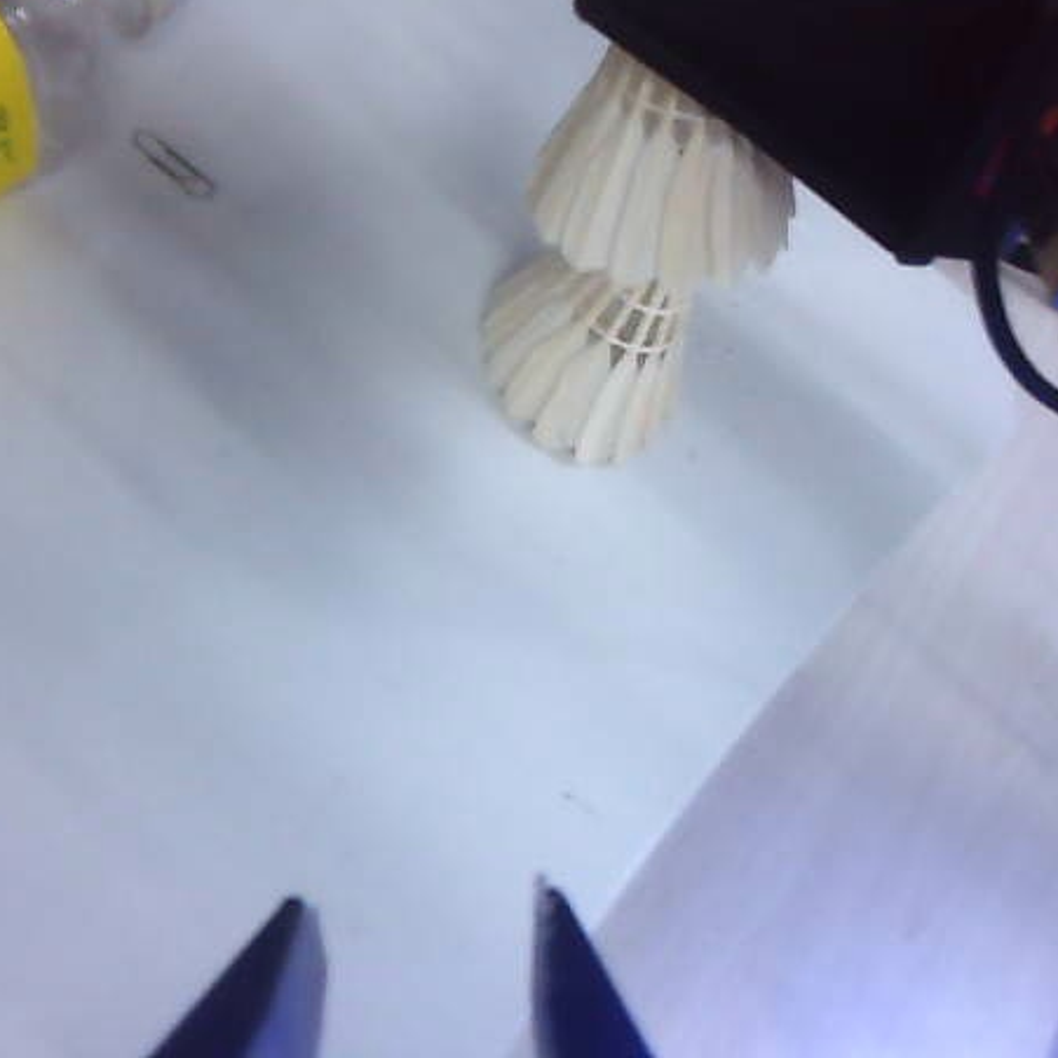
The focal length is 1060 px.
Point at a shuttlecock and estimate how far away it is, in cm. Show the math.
Position in the image: (585, 348)
Edges: (483, 331), (674, 389)
Size in pixels = √((674 - 483)² + (389 - 331)²) = 200 px
True size ≈ 5.8 cm
Depth = focal length · true size / size in pixels = 1060 · 5.8 / 200 = 30.7 cm
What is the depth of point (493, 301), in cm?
31.8
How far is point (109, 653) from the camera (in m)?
0.238
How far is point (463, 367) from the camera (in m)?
0.307
